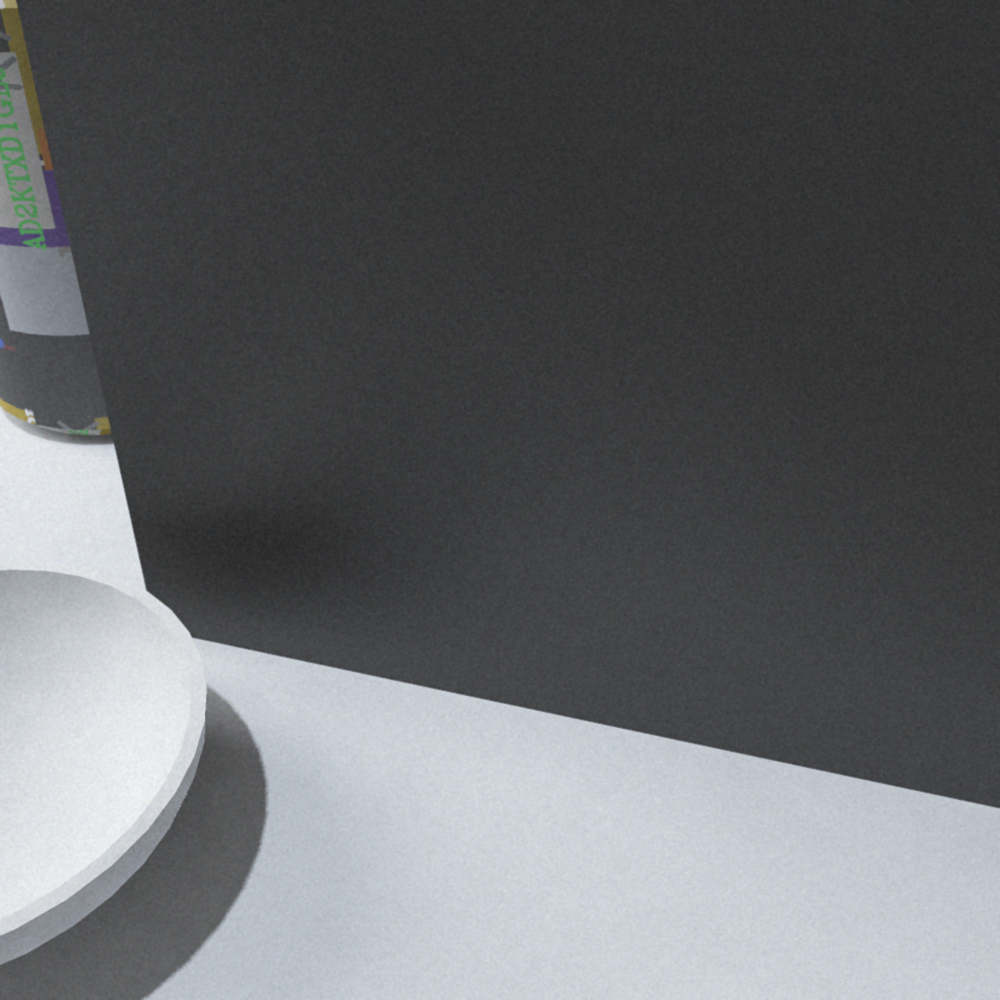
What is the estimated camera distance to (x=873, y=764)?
23.8 cm

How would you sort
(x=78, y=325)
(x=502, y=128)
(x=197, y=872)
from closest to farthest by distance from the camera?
(x=502, y=128)
(x=197, y=872)
(x=78, y=325)

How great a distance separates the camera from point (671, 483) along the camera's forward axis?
0.20 metres

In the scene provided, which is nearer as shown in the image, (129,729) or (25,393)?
(129,729)

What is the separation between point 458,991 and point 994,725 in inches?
4.85

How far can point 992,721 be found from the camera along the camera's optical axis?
222 millimetres

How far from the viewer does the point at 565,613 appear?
23.2cm

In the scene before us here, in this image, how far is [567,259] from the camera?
7.16 inches

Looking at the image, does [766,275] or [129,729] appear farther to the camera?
[129,729]

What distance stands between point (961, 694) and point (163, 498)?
178 millimetres

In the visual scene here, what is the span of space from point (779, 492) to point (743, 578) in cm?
2.3

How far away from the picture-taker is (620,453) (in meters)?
0.20

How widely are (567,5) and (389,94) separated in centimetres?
3.2

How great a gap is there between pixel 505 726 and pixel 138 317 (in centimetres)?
12.2

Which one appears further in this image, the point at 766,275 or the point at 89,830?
the point at 89,830

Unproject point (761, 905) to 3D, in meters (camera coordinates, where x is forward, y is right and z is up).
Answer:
(0.215, 0.053, -0.083)

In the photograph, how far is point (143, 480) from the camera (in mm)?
238

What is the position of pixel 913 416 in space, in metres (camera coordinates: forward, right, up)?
(0.184, 0.072, 0.015)

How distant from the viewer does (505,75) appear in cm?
16.6

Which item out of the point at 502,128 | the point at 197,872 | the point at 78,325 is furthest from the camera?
the point at 78,325

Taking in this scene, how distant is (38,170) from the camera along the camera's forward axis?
276 millimetres

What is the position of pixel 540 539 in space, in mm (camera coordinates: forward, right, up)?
(221, 8, -8)

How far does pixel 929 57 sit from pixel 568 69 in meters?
0.05
